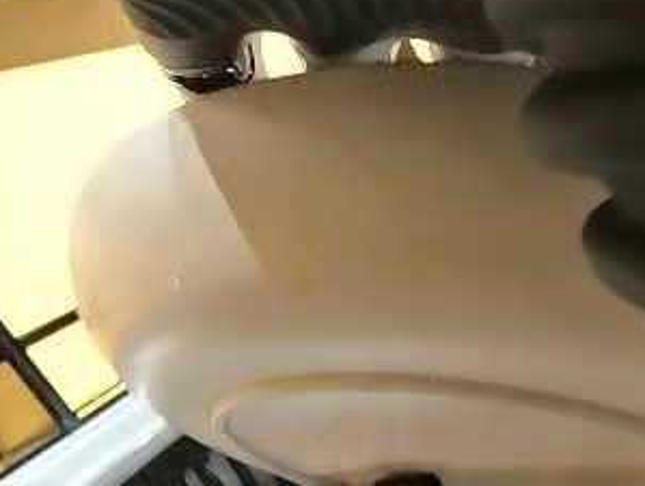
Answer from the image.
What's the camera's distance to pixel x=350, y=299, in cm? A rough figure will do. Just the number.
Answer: 10
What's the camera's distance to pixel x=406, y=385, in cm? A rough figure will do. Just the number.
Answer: 11
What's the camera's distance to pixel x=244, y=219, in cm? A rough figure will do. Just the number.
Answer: 11
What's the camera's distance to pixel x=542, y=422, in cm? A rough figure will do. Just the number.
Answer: 11
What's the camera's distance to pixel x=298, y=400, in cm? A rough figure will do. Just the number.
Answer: 12
